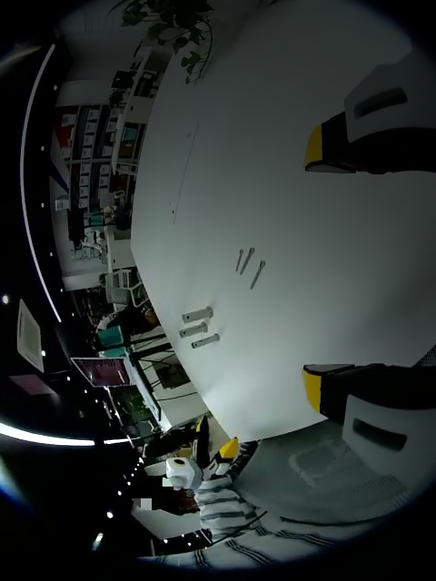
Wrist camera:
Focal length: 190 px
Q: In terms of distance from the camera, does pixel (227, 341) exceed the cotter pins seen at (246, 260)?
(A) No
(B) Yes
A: B
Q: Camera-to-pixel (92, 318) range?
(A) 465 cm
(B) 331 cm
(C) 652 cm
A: A
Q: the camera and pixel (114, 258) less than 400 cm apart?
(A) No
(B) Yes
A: B
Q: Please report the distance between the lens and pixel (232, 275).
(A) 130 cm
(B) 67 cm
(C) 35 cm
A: C
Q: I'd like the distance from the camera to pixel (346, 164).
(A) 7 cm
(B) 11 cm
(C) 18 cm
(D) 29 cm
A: A
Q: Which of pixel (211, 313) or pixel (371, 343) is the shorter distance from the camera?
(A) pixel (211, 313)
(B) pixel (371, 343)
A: B
